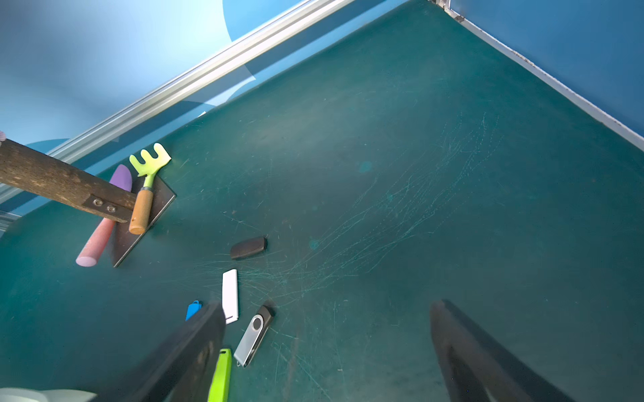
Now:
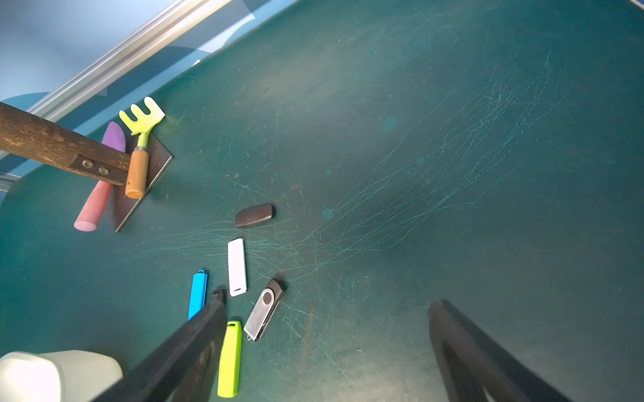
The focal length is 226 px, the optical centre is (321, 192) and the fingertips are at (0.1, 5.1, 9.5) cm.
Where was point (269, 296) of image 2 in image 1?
[258, 321]
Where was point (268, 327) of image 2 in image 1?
[256, 353]
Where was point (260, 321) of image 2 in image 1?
[249, 346]
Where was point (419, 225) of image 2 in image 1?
[389, 252]
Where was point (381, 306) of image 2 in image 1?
[358, 327]
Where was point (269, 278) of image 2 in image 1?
[259, 305]
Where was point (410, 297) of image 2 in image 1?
[383, 316]
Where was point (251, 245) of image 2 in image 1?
[243, 275]
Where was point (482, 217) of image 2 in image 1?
[440, 244]
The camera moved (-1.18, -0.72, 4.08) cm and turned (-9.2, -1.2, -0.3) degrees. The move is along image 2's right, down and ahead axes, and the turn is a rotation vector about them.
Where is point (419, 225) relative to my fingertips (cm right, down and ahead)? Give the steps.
Same point in image 1: (389, 252)
Lens distortion: small
Corrected for the turn = (389, 252) rotated by (9.2, 1.2, 0.3) degrees = (392, 215)
Parallax in x = 392 − 419 = -27 px
Pixels from centre = 392 − 321 = 71 px
Depth = (focal length × move right − pixels from centre × move ahead) / parallax = (226 × (-1.18) − 71 × 4.08) / (-27) = (-266.68 − 289.68) / (-27) = -556.36 / (-27) = 20.6 cm
Right of the camera ≈ 8.9 cm
Down from the camera ≈ 2.8 cm
Offset = (right, down, depth) − fingertips = (8.9, 2.8, 20.6) − (0.1, 5.1, 9.5) = (8.8, -2.3, 11.1) cm
Would closing now pinch that exact spot? no
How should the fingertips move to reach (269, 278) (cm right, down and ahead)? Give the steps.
Same point in image 1: (259, 305)
Lens distortion: small, but non-square pixels can throw off triangulation
Estimated depth ≈ 25.1 cm
Right of the camera ≈ -5.8 cm
Down from the camera ≈ 8.9 cm
Offset = (right, down, depth) − fingertips = (-5.8, 8.9, 25.1) − (0.1, 5.1, 9.5) = (-5.9, 3.8, 15.6) cm
Would closing now pinch that exact spot? no
